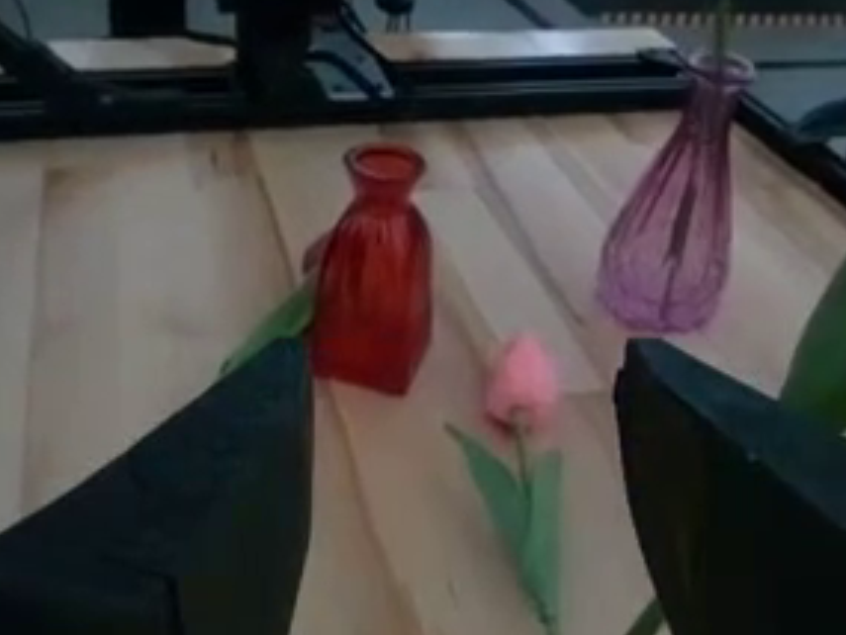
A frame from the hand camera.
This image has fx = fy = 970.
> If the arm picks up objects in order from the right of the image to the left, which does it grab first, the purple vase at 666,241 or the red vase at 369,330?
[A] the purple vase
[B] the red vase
A
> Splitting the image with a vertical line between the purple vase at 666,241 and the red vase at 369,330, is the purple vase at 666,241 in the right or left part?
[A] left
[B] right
B
